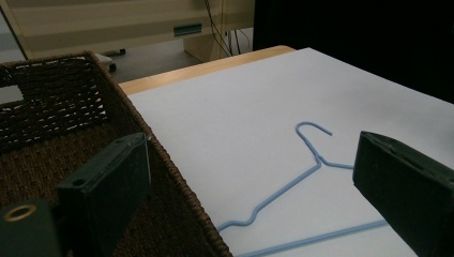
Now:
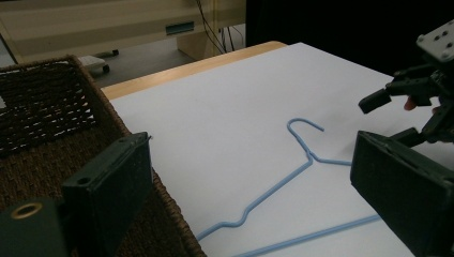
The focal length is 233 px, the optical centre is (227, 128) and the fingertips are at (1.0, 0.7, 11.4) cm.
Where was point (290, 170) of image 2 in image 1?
[298, 173]
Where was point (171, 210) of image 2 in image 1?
[193, 202]
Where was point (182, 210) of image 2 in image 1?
[202, 203]
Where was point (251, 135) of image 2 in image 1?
[259, 136]
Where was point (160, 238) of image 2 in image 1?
[170, 233]
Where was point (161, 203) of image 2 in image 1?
[180, 197]
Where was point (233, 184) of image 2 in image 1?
[243, 184]
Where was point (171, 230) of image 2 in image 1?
[190, 224]
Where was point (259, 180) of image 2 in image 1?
[268, 181]
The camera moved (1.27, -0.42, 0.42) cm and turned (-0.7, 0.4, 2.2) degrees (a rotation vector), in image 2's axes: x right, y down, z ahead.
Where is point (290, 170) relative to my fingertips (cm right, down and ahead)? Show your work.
Match in image 1: (298, 173)
Lens distortion: small
Corrected for the turn = (298, 173) rotated by (0.7, -0.4, -2.2) degrees = (298, 167)
Disparity in x = 298 - 290 = 8 px, too small to triangulate
Depth ≈ 32.5 cm
Right of the camera = (x - centre x) · depth / focal length = (290 - 227) · 32.5 / 233 = 8.8 cm
Down from the camera = (y - centre y) · depth / focal length = (170 - 128) · 32.5 / 233 = 5.9 cm
Offset = (right, down, depth) - fingertips = (8.8, 5.9, 32.5) - (1.0, 0.7, 11.4) = (7.8, 5.2, 21.1) cm
Is that point where the fingertips would close? no
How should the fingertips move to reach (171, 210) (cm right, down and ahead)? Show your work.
Match in image 1: (193, 202)
Lens distortion: small
Corrected for the turn = (193, 202) rotated by (0.7, -0.4, -2.2) degrees = (194, 200)
Disparity in x = 194 - 171 = 23 px
Pixels from centre = 194 - 227 = -33 px
Depth = (focal length · move right - pixels from centre · move ahead) / disparity = (233 · 1.27 - (-33) · 0.42) / 23 = (295.91 - (-13.86)) / 23 = 309.77 / 23 = 13.5 cm
Right of the camera = (x - centre x) · depth / focal length = (171 - 227) · 13.5 / 233 = -3.2 cm
Down from the camera = (y - centre y) · depth / focal length = (210 - 128) · 13.5 / 233 = 4.8 cm
Offset = (right, down, depth) - fingertips = (-3.2, 4.8, 13.5) - (1.0, 0.7, 11.4) = (-4.2, 4.1, 2.1) cm
Is that point where the fingertips would close? no
